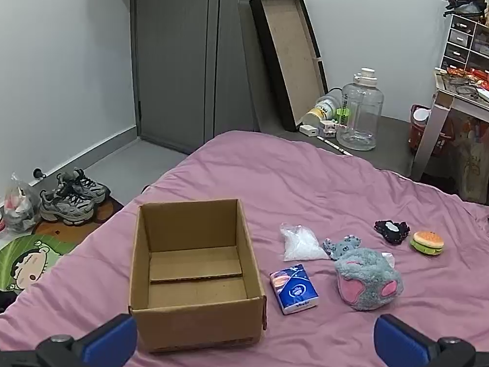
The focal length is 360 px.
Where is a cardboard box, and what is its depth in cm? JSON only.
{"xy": [197, 291], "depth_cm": 51.4}
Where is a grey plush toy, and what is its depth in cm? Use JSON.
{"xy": [367, 283], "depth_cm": 46.3}
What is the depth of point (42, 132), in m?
1.31
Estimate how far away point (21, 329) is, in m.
0.43
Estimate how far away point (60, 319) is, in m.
0.46
